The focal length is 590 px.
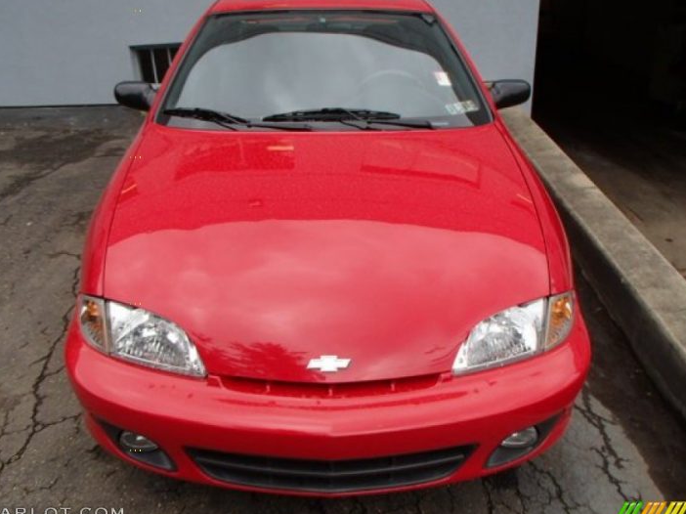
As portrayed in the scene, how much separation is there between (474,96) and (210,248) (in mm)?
1573

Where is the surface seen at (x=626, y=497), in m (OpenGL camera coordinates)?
(1.00, -0.85, -2.12)

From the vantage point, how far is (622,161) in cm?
739

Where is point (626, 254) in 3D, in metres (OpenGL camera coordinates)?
(1.51, 0.01, -3.21)

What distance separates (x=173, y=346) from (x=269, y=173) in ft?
2.53

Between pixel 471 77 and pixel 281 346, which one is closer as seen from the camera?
pixel 281 346

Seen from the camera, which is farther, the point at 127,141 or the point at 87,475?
the point at 127,141

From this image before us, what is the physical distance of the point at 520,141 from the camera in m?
5.32

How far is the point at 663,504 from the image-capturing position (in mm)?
2099

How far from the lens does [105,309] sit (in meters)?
1.74

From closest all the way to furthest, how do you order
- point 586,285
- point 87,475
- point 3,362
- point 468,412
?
1. point 468,412
2. point 87,475
3. point 3,362
4. point 586,285

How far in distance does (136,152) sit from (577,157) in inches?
253

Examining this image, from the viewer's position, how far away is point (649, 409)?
2.55 meters

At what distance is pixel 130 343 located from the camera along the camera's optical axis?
1699mm

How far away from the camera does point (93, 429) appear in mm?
1828

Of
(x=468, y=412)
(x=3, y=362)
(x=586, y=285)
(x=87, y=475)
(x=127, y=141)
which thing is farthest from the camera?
(x=127, y=141)

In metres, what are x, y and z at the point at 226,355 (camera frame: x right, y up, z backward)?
(-0.32, -0.27, -1.61)

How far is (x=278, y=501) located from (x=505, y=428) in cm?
86

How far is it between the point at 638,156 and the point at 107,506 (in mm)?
7493

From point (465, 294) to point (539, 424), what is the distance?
0.44 metres

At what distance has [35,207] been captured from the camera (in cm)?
448

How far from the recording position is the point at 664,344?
259 centimetres

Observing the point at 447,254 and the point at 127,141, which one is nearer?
the point at 447,254
